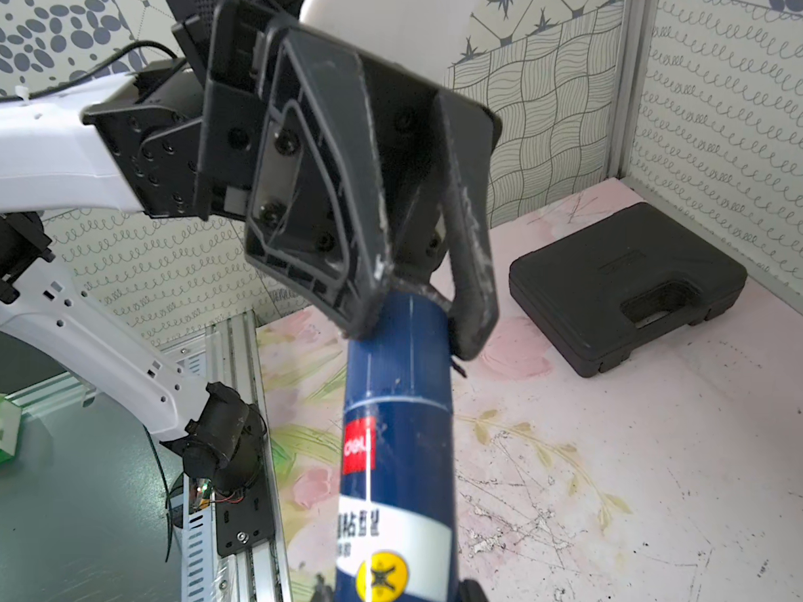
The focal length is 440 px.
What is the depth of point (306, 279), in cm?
12.7
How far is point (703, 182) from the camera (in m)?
0.678
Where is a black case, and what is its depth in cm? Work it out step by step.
Position in the image: (634, 279)
Edges: (538, 326), (706, 242)
Size in the image = √((706 − 538)² + (326 − 242)²) = 188 px
Physical size ≈ 23.9 cm
Depth = focal length × physical size / size in the image = 440 × 23.9 / 188 = 55.9 cm
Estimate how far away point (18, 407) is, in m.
0.756
